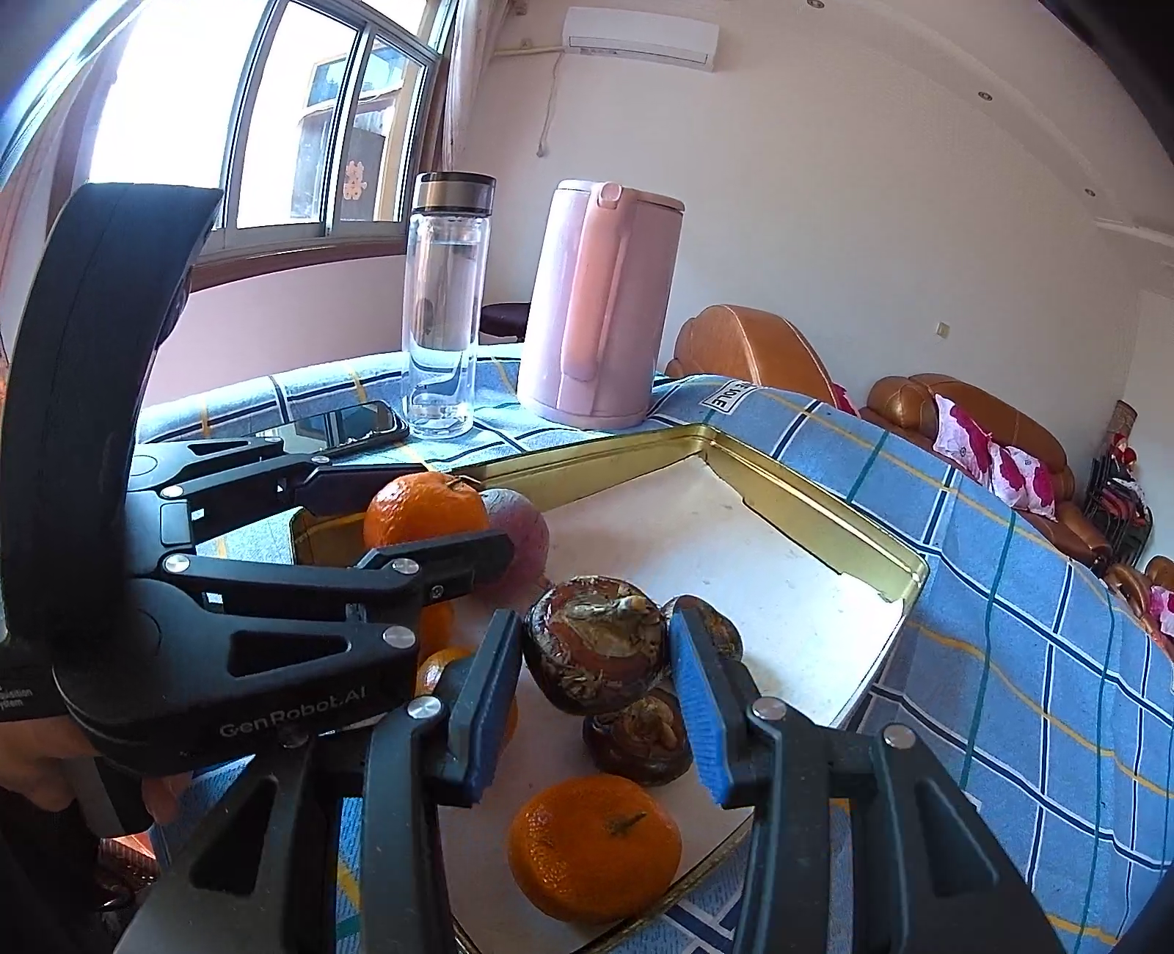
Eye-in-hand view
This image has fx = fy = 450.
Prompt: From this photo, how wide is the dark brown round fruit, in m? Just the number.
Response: 0.037

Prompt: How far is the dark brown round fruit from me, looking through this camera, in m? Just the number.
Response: 0.109

